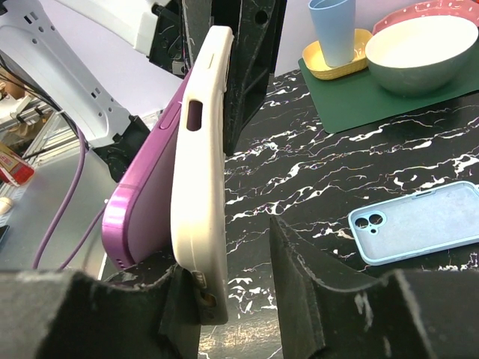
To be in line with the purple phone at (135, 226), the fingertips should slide 0.029 m to the left.
